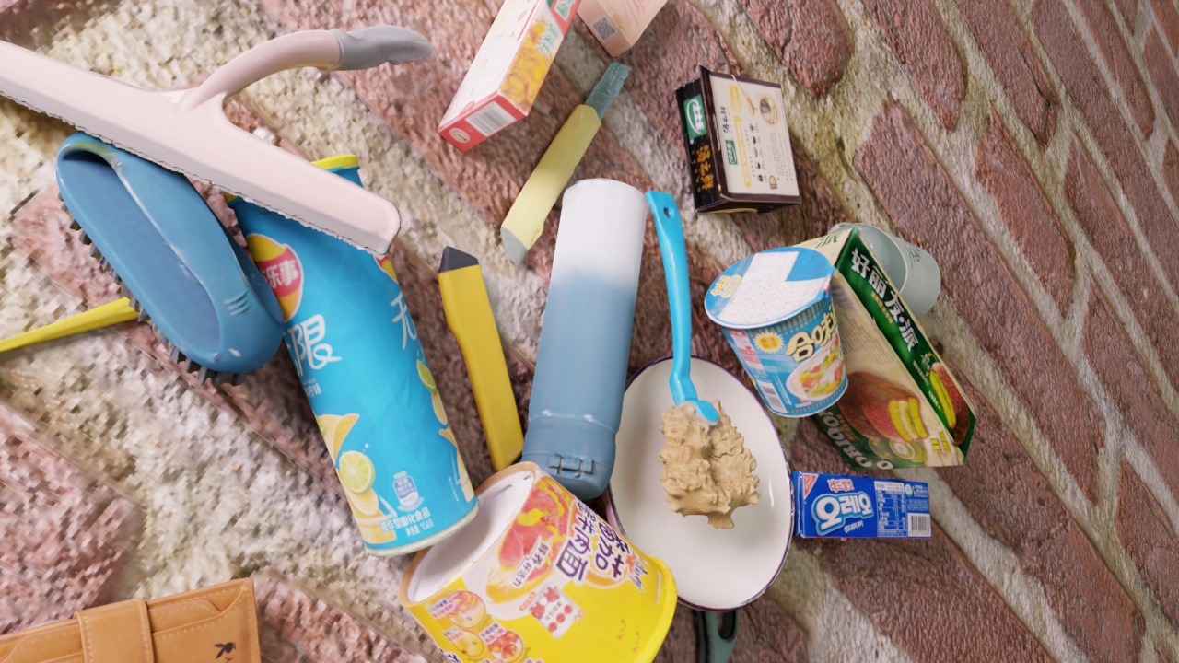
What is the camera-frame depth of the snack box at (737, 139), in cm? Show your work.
Opposite edges: (702, 66), (727, 212)
Real span across the view ~ 13.0 cm
Apparent span = sqrt((727 - 702)**2 + (212 - 66)**2) = 148 px
Focal length ~ 850 px
Depth = focal length * real span / apparent span = 850 * 13.0 / 148 = 74.7 cm
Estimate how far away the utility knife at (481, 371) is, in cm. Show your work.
Opposite edges: (450, 247), (510, 465)
Real span across the view ~ 15.0 cm
Apparent span = sqrt((510 - 450)**2 + (465 - 247)**2) = 226 px
Depth = focal length * real span / apparent span = 850 * 15.0 / 226 = 56.4 cm
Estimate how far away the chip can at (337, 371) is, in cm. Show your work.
Opposite edges: (273, 211), (411, 552)
Real span across the view ~ 20.3 cm
Apparent span = sqrt((411 - 273)**2 + (552 - 211)**2) = 368 px
Depth = focal length * real span / apparent span = 850 * 20.3 / 368 = 46.9 cm
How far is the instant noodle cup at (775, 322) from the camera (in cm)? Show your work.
Opposite edges: (784, 246), (784, 416)
Real span across the view ~ 13.3 cm
Apparent span = 416 - 246 = 170 px
Depth = focal length * real span / apparent span = 850 * 13.3 / 170 = 66.5 cm
